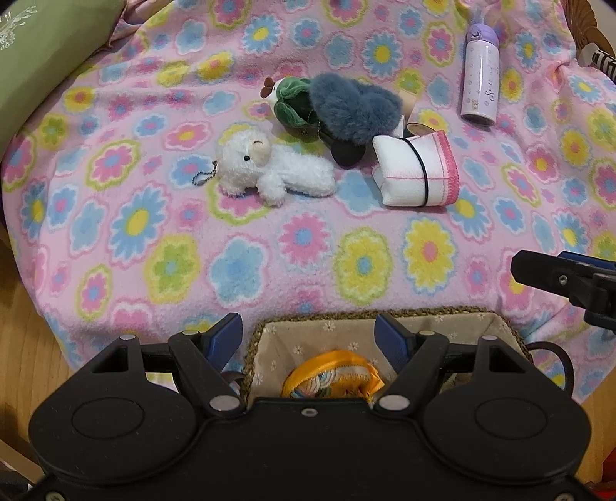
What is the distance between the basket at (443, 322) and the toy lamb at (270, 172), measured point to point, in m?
0.201m
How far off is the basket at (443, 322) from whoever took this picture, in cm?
22.7cm
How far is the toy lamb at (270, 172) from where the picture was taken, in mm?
244mm
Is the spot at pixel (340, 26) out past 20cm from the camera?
Yes
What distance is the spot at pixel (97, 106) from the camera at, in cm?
28.1cm
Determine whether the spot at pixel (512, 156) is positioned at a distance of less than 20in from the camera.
Yes
